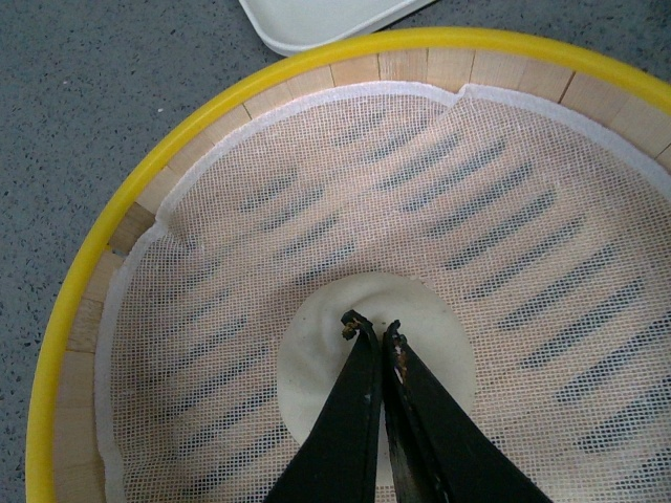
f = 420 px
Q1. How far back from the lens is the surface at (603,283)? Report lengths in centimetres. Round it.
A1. About 14 centimetres.

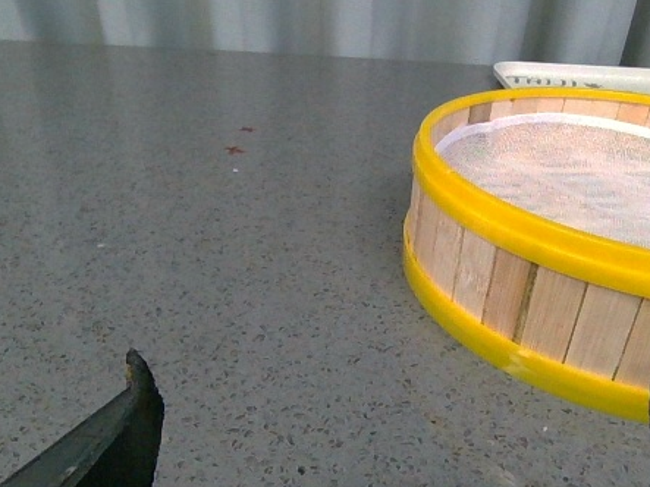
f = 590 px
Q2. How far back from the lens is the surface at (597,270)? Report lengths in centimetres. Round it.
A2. About 19 centimetres.

